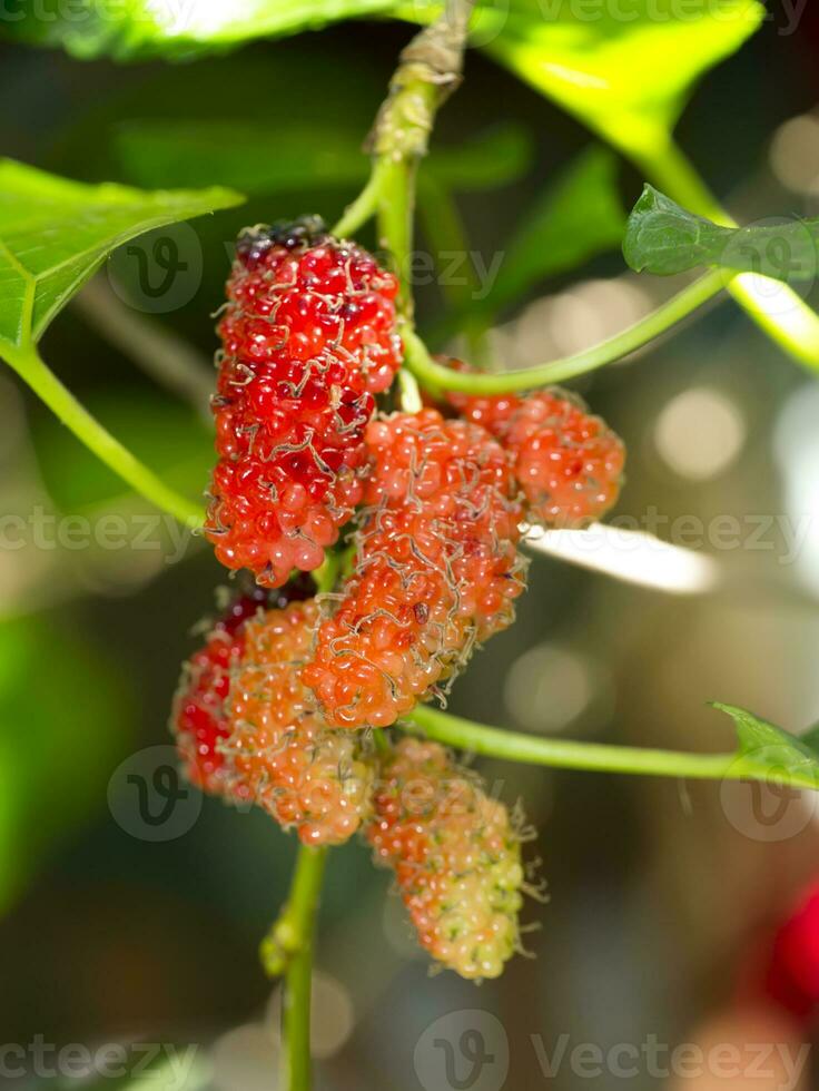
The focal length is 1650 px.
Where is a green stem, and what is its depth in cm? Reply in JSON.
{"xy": [572, 362], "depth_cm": 11.7}
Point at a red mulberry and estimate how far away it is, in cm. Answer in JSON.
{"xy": [296, 395], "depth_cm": 10.7}
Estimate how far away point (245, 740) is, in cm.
11.7
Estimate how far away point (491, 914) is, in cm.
12.1
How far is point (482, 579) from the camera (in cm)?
11.0
